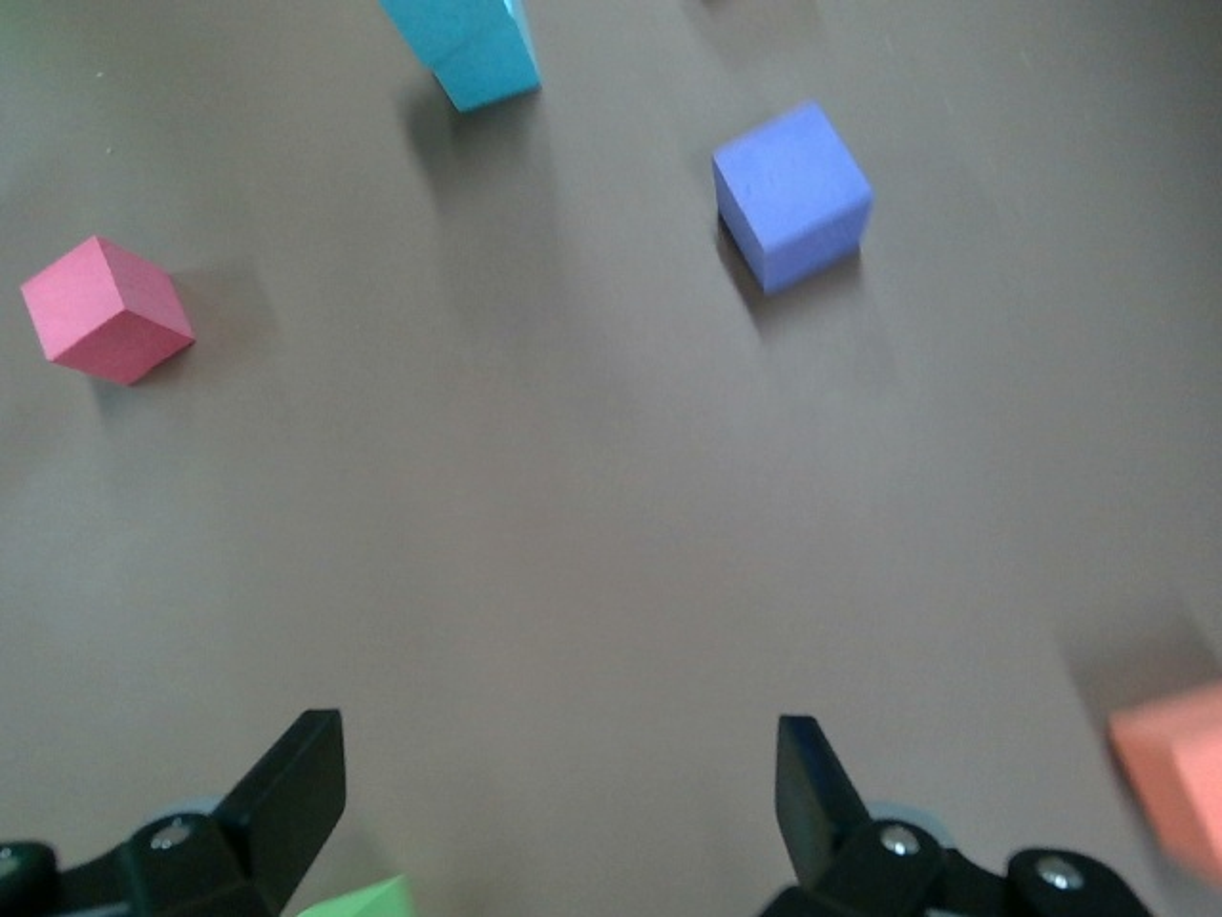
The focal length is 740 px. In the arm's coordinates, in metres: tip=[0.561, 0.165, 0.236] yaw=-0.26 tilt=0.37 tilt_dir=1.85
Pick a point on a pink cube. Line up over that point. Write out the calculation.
Pink cube: at (104, 306)
Spot straight below the gripper: (681, 657)
Offset right in the image ≈ -0.342 m
Offset up in the image ≈ 0.210 m
Image right, in the arm's axes = (cos(yaw), sin(yaw)) = (cos(-0.26), sin(-0.26)) = (0.966, -0.257)
Image up, in the arm's axes = (-sin(yaw), cos(yaw)) = (0.257, 0.966)
Move = offset right × image right + offset up × image up = -0.342 × (0.966, -0.257) + 0.210 × (0.257, 0.966) = (-0.276, 0.291) m
New position = tip + move = (0.561, 0.165) + (-0.276, 0.291) = (0.285, 0.456) m
Distance to move = √((-0.276)² + 0.291²) = 0.401 m
Lined up before the move (within 0.02 m)? 0.401 ≥ 0.02, so no
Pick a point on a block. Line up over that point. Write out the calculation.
Block: at (795, 199)
Spot straight below the gripper: (681, 657)
Offset right in the image ≈ 0.071 m
Offset up in the image ≈ 0.228 m
Image right, in the arm's axes = (cos(yaw), sin(yaw)) = (cos(-0.26), sin(-0.26)) = (0.966, -0.257)
Image up, in the arm's axes = (-sin(yaw), cos(yaw)) = (0.257, 0.966)
Move = offset right × image right + offset up × image up = 0.071 × (0.966, -0.257) + 0.228 × (0.257, 0.966) = (0.127, 0.202) m
New position = tip + move = (0.561, 0.165) + (0.127, 0.202) = (0.688, 0.367) m
Distance to move = √(0.127² + 0.202²) = 0.239 m
Lined up before the move (within 0.02 m)? 0.239 ≥ 0.02, so no
